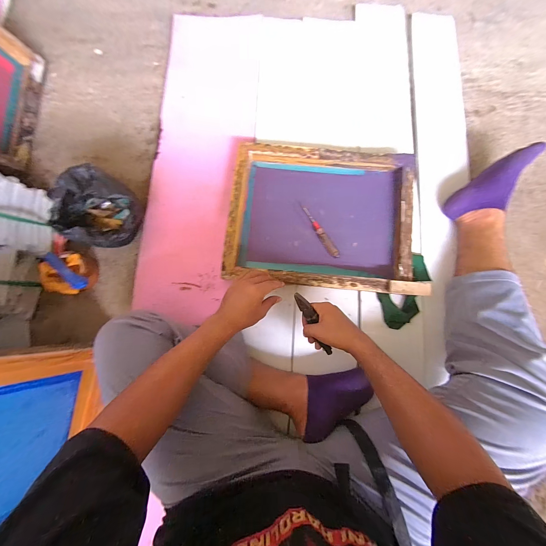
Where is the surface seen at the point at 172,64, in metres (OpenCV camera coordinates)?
(-0.282, -0.586, 0.671)

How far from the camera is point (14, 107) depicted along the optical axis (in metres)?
0.646

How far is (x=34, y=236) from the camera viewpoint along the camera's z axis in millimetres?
595

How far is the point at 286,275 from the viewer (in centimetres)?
56.8

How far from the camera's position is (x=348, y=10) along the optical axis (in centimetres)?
68.8

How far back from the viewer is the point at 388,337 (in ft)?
1.901

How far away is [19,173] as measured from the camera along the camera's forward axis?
56.8 centimetres

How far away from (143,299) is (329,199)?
547mm

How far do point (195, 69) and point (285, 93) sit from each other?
0.861ft

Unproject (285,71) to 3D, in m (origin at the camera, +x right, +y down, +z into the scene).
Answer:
(0.036, -0.587, 0.694)

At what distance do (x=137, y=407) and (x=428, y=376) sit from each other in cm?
58.9

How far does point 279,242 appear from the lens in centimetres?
61.4

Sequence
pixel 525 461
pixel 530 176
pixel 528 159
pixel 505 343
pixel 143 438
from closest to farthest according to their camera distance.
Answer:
pixel 143 438
pixel 525 461
pixel 505 343
pixel 528 159
pixel 530 176

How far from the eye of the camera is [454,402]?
0.429 meters

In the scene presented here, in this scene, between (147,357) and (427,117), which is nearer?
(147,357)

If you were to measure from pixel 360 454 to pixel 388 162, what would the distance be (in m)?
0.638

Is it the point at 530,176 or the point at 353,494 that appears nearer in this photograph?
the point at 353,494

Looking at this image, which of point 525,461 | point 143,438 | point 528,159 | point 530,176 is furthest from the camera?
point 530,176

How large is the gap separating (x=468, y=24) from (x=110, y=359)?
126.0cm

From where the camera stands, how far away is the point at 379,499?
37.9cm

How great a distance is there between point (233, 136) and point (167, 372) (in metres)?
0.611

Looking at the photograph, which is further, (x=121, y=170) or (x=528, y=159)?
(x=121, y=170)

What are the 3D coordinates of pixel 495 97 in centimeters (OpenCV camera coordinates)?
(61.7, -48.6, 65.9)
